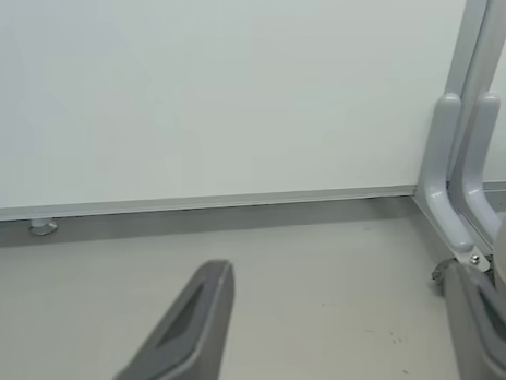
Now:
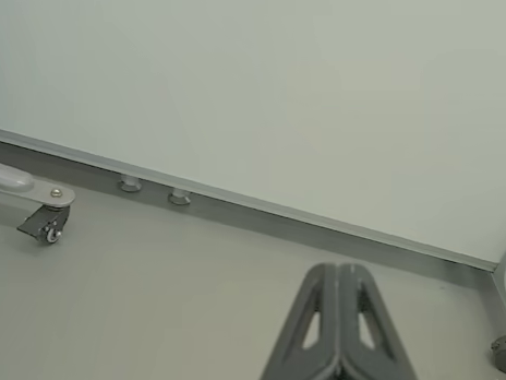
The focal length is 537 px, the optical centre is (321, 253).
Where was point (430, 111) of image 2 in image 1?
[280, 41]
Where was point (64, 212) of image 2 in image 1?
out of view
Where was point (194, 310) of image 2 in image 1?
[87, 353]
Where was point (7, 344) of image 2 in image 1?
out of view
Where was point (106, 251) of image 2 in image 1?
out of view
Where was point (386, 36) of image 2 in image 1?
out of view
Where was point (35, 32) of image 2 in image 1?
out of view
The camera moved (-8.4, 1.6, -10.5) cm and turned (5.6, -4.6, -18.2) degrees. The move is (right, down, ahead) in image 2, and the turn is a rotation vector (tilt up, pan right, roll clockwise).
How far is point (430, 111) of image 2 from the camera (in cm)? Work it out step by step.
Same point in image 1: (280, 41)
Lens distortion: small
Without the rotation = (280, 41) rotated by (-5.6, 4.6, 18.2) degrees = (381, 103)
Disparity in x = 381 − 430 = -49 px
Pixels from centre = 381 − 321 = 60 px
Depth = (focal length × move right − pixels from centre × move ahead) ÷ disparity = (537 × (-8.4) − 60 × (-10.5)) ÷ (-49) = (-4510.8 − (-630)) ÷ (-49) = -3880.8 ÷ (-49) = 79.2 cm
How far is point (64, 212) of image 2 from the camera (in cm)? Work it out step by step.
Same point in image 1: out of view, so can't triangulate
Depth ≈ 75.0 cm
